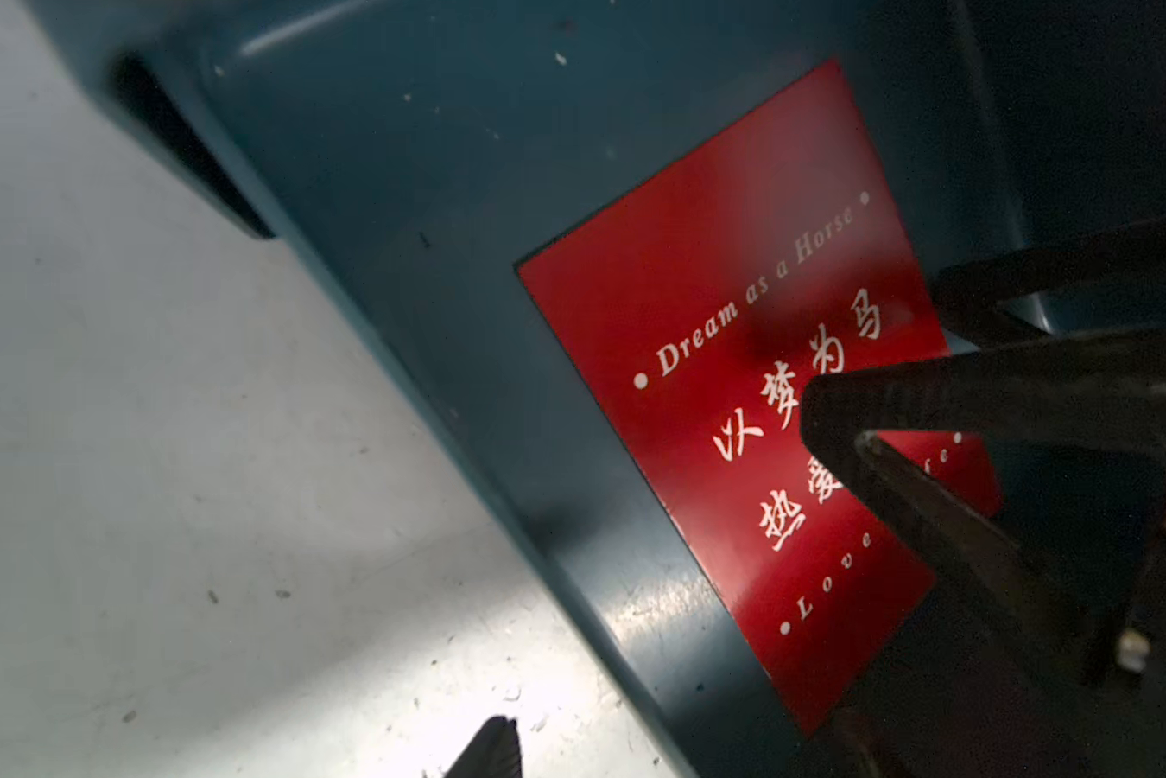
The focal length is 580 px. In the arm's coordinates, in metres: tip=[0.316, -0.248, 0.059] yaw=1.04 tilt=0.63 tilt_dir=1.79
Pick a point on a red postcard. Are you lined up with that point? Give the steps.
Red postcard: pixel (741, 279)
Where the gripper would land if lowered straight down: (576, 636)
Offset right in the image ≈ 0.040 m
Offset up in the image ≈ 0.076 m
Image right, in the arm's axes = (cos(yaw), sin(yaw)) = (cos(1.04), sin(1.04)) = (0.506, 0.862)
Image up, in the arm's axes = (-sin(yaw), cos(yaw)) = (-0.862, 0.506)
Move = offset right × image right + offset up × image up = 0.040 × (0.506, 0.862) + 0.076 × (-0.862, 0.506) = (-0.045, 0.073) m
Target = tip + move = (0.316, -0.248) + (-0.045, 0.073) = (0.271, -0.175) m
Distance to move = √((-0.045)² + 0.073²) = 0.086 m
Lined up (within 0.02 m)? 0.086 ≥ 0.02, so no
